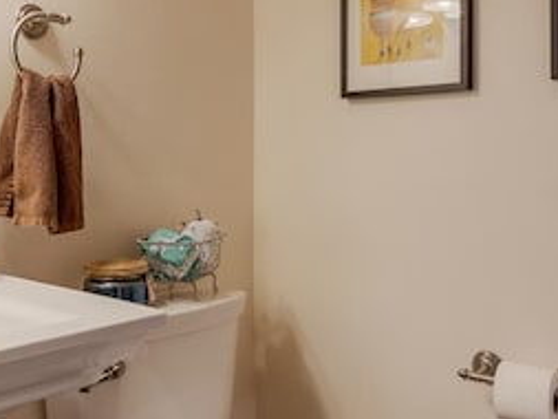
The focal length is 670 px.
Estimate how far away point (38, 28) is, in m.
1.324
